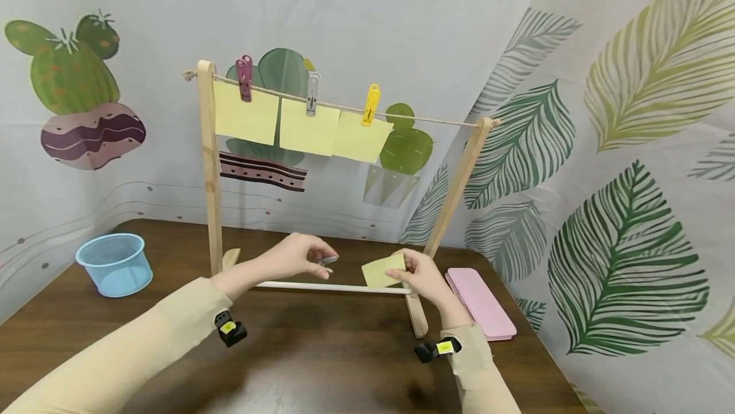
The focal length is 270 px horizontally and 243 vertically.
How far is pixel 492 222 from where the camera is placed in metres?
0.773

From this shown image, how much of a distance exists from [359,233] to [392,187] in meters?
0.200

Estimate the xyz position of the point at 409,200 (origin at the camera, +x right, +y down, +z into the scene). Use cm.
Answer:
(10.6, -1.9, 69.5)

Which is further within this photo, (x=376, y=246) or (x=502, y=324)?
(x=376, y=246)

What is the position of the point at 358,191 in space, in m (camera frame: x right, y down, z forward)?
(-0.025, -0.042, 0.667)

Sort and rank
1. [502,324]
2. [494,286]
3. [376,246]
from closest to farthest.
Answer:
[502,324] < [494,286] < [376,246]

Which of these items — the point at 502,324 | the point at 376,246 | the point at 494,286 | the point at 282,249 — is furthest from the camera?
the point at 376,246

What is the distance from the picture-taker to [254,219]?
71.7 centimetres

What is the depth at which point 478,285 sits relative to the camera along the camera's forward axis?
0.665 m

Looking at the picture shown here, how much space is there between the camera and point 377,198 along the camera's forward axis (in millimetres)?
680

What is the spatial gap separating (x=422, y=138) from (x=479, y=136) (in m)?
0.199

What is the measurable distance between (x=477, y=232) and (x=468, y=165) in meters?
0.446

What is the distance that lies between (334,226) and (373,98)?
472 mm

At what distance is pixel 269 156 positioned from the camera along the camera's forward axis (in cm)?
59.0

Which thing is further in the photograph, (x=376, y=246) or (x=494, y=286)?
(x=376, y=246)

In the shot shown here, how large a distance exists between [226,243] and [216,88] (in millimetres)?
496

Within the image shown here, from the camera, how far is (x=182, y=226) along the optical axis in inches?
27.40

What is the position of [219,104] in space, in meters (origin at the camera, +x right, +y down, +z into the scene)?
(-0.192, -0.146, 0.347)

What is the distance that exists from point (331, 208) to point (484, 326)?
0.464 m

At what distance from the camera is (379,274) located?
1.589 feet

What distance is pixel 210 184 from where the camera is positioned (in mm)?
405

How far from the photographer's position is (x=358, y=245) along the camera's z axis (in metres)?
0.841
